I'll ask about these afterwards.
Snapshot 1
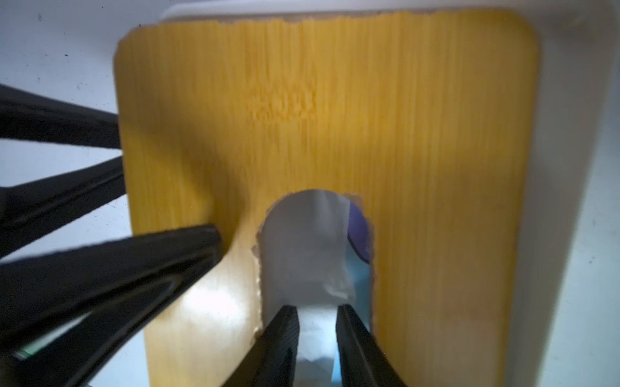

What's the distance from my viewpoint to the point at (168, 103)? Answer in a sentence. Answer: Relative to the camera, the point at (168, 103) sits at a depth of 81 mm.
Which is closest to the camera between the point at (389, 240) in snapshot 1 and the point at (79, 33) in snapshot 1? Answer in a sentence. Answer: Of the two, the point at (389, 240) in snapshot 1 and the point at (79, 33) in snapshot 1, the one nearest the camera is the point at (389, 240) in snapshot 1.
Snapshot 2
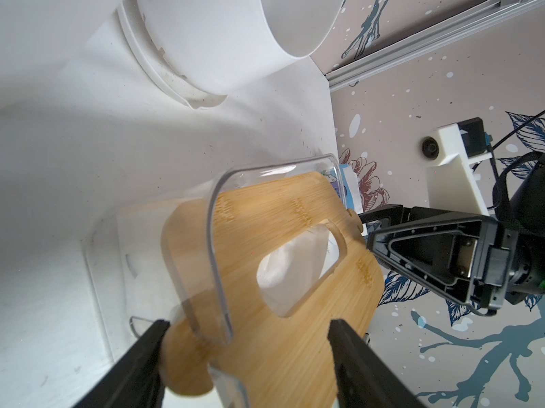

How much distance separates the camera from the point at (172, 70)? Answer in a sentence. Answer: The range from the camera to the point at (172, 70) is 165 mm.
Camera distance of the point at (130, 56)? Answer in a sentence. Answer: Looking through the camera, the point at (130, 56) is about 160 mm away.
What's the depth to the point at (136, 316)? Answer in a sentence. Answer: Relative to the camera, the point at (136, 316) sits at a depth of 141 mm.
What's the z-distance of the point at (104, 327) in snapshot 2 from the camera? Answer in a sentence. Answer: The point at (104, 327) in snapshot 2 appears at a camera distance of 130 mm.
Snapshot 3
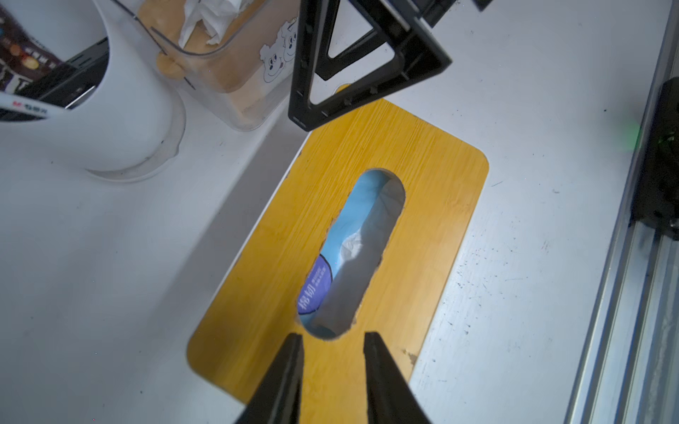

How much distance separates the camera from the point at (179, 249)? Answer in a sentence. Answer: Seen from the camera, the point at (179, 249) lies at a depth of 243 mm.
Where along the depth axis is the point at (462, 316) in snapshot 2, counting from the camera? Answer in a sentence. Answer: From the lens, the point at (462, 316) in snapshot 2 is about 613 mm away.
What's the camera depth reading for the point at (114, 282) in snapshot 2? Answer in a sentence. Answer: The point at (114, 282) in snapshot 2 lies at roughly 137 mm from the camera.
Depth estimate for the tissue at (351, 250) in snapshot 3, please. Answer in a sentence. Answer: In camera coordinates, the tissue at (351, 250) in snapshot 3 has a depth of 181 mm.
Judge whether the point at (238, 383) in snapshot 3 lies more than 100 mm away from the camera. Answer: yes
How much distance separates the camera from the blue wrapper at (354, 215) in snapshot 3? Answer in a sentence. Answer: The camera depth at the blue wrapper at (354, 215) in snapshot 3 is 187 mm.
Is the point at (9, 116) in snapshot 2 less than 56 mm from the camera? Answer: no
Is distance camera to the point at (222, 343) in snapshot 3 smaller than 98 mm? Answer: no
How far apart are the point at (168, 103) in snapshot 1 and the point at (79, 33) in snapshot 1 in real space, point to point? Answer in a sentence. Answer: The distance separating the point at (168, 103) in snapshot 1 and the point at (79, 33) in snapshot 1 is roughly 192 mm.
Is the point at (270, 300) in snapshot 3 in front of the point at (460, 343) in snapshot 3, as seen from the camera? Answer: yes
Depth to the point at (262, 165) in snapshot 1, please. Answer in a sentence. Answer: The point at (262, 165) in snapshot 1 is at a depth of 84 mm.
